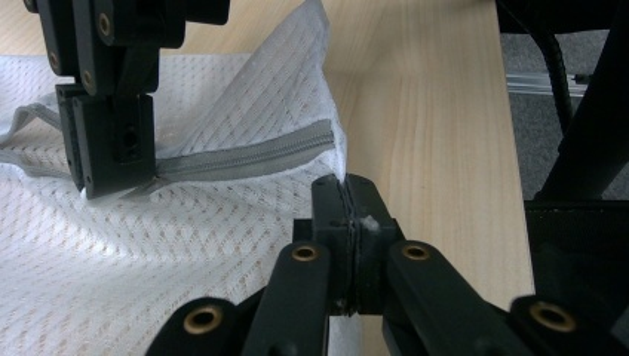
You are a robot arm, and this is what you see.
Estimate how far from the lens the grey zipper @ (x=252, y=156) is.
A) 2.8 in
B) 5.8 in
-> B
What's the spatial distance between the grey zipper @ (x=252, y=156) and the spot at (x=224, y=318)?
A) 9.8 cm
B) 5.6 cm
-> A
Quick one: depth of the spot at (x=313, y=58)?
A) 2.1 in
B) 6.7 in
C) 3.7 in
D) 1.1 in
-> B
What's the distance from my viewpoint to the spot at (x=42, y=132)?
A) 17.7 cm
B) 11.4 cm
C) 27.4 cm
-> A
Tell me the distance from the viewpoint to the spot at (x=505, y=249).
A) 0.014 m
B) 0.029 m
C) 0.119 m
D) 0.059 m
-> C
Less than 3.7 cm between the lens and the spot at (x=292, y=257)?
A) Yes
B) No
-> B
